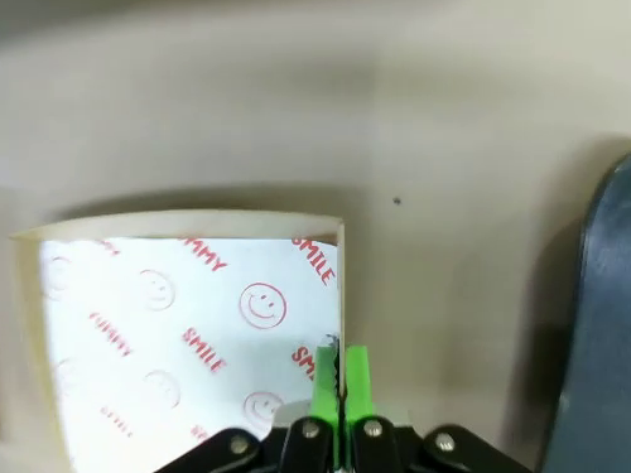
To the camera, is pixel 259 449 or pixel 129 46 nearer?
pixel 259 449

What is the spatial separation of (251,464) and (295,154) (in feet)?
0.350

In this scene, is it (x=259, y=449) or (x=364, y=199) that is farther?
(x=364, y=199)

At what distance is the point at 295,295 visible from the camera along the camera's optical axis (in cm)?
16.2

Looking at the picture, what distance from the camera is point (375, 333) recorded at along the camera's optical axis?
0.171 metres

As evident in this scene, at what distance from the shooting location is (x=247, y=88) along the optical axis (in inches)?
6.35

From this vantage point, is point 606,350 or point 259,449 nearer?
point 259,449

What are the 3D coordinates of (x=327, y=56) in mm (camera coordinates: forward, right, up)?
(157, 4, 65)

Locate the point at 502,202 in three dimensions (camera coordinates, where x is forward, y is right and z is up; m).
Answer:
(0.160, 0.069, 0.013)

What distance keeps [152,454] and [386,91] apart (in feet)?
0.593

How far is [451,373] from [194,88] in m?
0.149

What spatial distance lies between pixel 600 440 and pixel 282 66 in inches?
8.29

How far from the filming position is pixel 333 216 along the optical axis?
0.166m

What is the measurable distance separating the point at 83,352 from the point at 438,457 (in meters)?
0.152

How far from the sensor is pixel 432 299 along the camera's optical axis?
0.168 meters

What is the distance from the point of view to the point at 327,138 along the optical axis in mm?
162

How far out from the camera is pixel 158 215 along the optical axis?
0.161 meters

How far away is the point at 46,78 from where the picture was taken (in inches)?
6.59

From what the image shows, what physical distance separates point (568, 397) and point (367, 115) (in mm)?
142

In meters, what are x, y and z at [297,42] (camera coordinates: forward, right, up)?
(0.157, -0.007, 0.071)

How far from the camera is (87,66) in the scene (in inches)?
6.49
